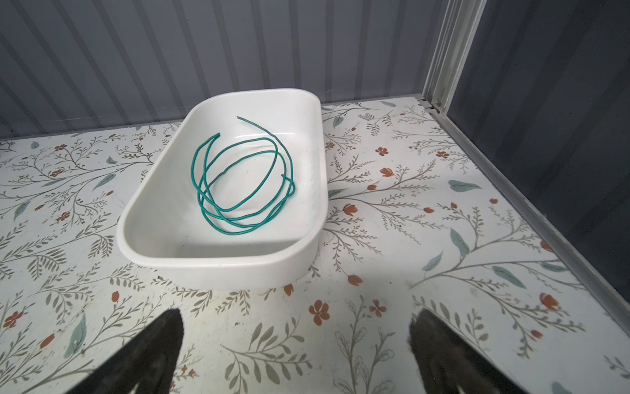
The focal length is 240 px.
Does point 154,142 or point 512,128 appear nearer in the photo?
point 512,128

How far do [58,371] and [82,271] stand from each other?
83 mm

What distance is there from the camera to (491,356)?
174mm

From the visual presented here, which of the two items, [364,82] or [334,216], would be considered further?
[364,82]

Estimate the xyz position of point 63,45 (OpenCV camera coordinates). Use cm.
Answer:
(-39.9, -22.6, 33.7)

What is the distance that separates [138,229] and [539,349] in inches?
11.94

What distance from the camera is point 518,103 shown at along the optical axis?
1.038ft

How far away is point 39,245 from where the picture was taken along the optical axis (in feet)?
0.78

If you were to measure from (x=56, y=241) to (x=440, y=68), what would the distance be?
0.59m

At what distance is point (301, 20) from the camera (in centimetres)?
36.1

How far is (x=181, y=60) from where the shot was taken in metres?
0.38

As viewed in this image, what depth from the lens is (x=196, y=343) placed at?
0.18 m

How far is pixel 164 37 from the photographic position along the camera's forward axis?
0.35 m

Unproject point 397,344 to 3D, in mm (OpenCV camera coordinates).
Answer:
(58, 99, 179)

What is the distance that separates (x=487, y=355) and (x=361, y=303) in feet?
0.28

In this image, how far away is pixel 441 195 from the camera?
0.27 meters

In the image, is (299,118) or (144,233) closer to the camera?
(144,233)
